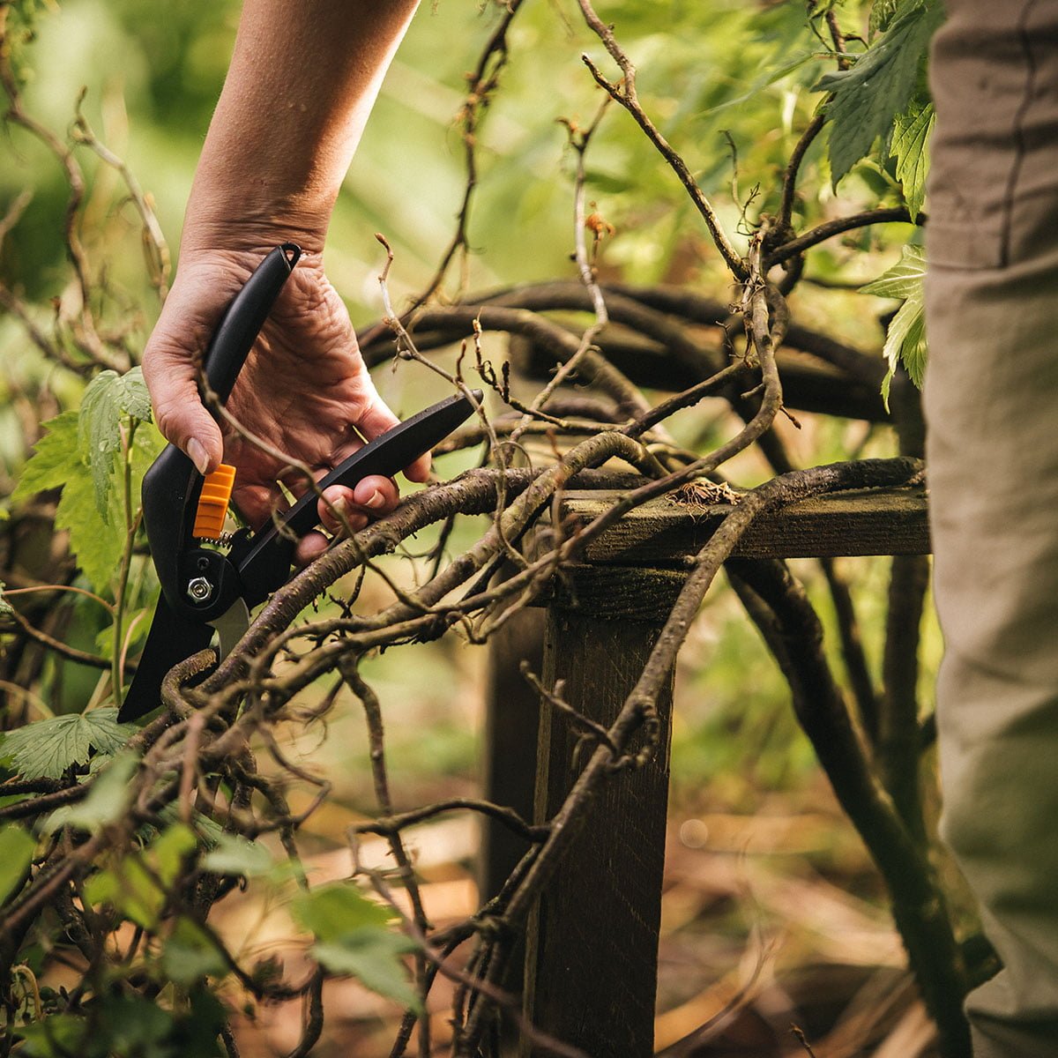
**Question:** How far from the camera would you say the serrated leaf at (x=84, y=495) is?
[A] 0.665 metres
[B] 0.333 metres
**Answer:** [A]

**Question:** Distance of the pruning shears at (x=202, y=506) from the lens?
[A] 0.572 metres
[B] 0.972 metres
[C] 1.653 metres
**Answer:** [A]

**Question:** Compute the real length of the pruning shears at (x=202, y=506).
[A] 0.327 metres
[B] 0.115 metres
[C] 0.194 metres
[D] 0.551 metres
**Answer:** [C]

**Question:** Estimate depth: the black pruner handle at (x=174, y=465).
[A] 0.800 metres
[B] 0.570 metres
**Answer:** [B]

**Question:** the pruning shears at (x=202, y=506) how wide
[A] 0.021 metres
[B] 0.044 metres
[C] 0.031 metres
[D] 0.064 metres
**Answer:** [D]

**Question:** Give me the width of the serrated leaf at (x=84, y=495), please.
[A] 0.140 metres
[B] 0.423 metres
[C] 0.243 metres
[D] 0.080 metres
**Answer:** [D]

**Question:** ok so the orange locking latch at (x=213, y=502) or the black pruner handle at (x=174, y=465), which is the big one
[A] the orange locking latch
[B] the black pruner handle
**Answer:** [B]

